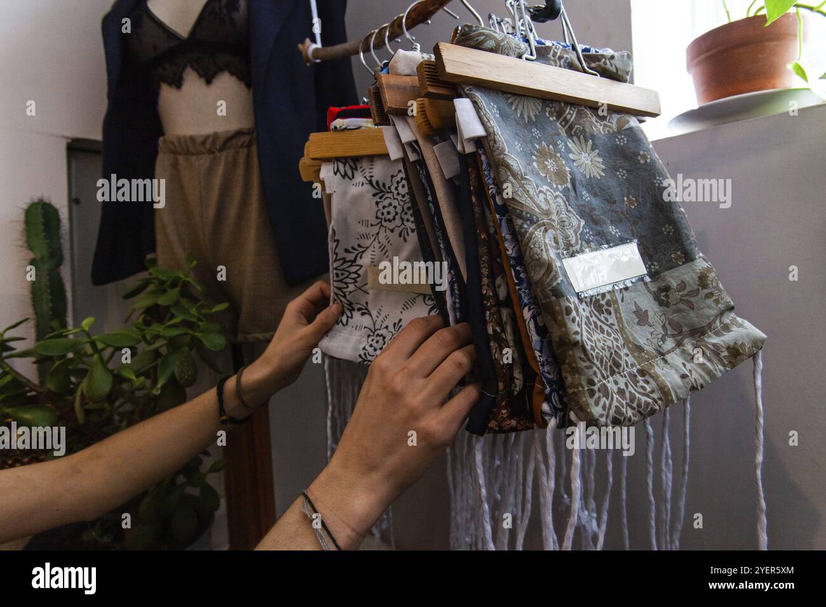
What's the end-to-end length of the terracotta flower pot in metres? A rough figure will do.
0.15 metres
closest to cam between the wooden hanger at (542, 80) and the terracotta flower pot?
the wooden hanger
